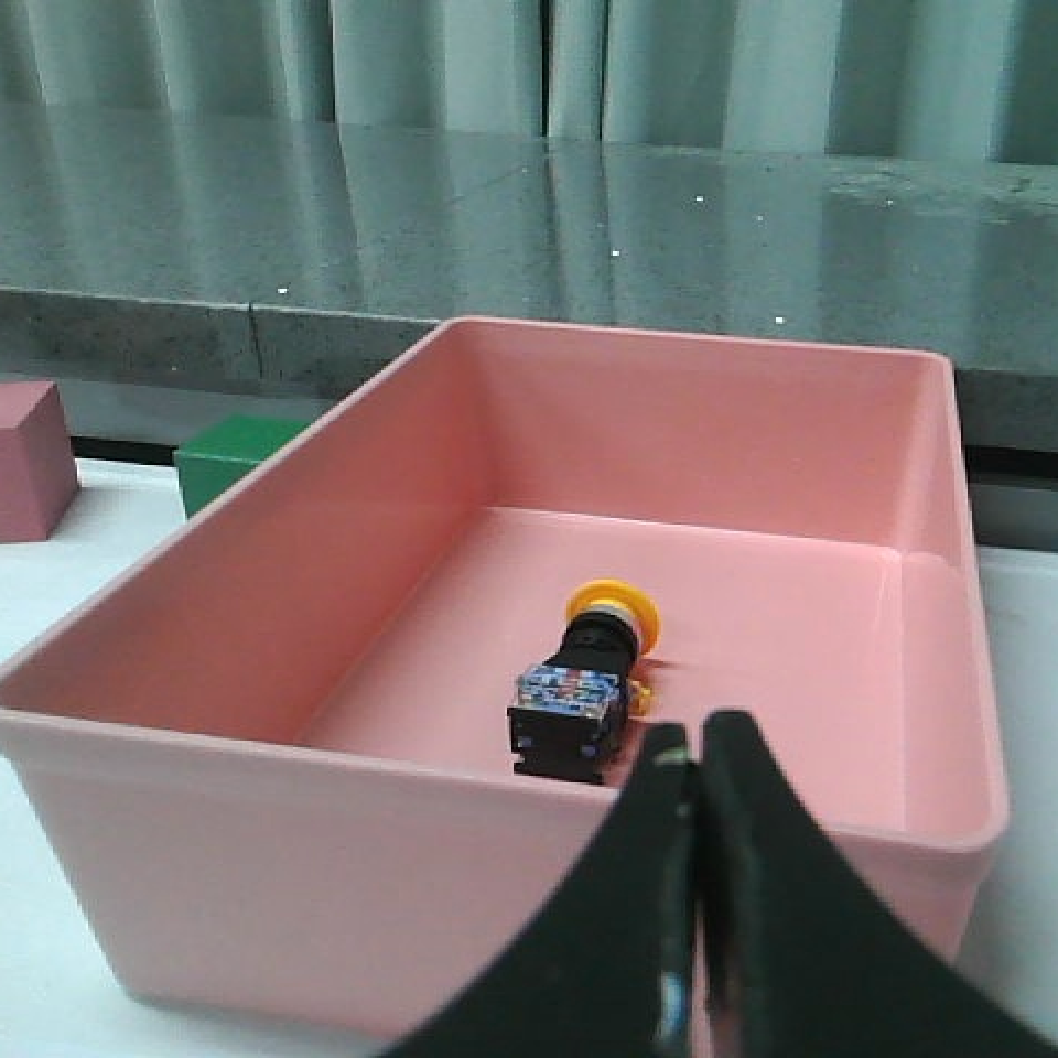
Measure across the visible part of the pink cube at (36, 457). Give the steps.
Real size ≈ 7.8 cm
Opposite edges: (36, 382), (36, 538)
Apparent size = 538 − 382 = 156 px
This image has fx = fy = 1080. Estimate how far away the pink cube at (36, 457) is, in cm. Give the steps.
Distance = focal length × real size ÷ apparent size = 1080 × 7.8 ÷ 156 = 54.0 cm
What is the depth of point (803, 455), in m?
0.523
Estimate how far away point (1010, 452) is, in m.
0.538
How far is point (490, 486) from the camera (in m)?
0.556
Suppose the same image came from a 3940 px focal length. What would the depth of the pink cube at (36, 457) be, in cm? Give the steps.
Distance = focal length × real size ÷ apparent size = 3940 × 7.8 ÷ 156 = 197.0 cm
